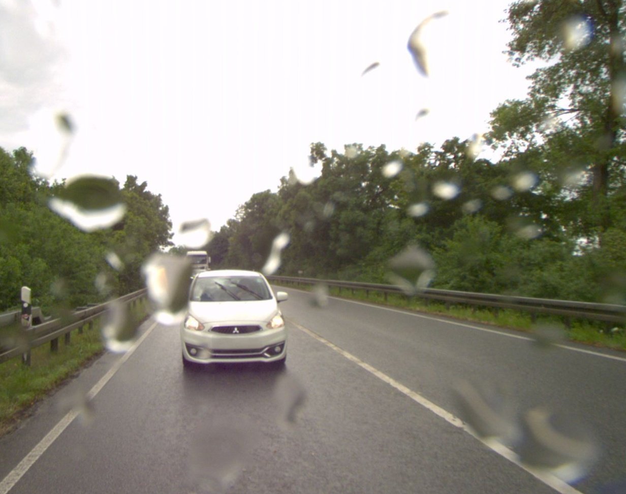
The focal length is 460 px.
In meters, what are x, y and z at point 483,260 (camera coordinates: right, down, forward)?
(5.30, 0.49, 16.82)

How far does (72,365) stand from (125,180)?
42703mm

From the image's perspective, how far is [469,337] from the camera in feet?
35.2

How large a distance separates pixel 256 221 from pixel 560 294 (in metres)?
65.0

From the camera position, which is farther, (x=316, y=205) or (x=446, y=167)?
(x=316, y=205)

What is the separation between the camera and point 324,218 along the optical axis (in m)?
36.5

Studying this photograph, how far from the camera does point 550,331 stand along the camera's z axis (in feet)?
38.0

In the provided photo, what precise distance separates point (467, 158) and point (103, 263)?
1906 cm

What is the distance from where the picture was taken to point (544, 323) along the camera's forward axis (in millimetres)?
12271

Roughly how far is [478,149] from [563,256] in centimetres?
1136

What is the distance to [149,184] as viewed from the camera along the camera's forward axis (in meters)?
47.1

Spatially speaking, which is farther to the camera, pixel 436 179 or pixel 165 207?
pixel 165 207

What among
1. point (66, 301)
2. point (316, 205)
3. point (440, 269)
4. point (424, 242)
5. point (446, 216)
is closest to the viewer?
point (66, 301)

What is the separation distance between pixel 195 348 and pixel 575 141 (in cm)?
2450

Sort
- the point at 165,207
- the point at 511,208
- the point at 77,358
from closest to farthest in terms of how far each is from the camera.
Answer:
1. the point at 77,358
2. the point at 511,208
3. the point at 165,207

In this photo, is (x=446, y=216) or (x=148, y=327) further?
(x=446, y=216)

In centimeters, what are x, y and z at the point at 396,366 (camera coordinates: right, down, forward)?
(121, 192, 774)

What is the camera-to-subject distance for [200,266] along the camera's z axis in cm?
5046

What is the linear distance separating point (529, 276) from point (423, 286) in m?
3.92

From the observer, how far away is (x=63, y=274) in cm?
1145

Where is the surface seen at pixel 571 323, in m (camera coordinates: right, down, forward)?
(5.11, 1.63, 10.92)

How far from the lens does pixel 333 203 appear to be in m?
40.2

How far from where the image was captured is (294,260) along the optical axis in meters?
47.9
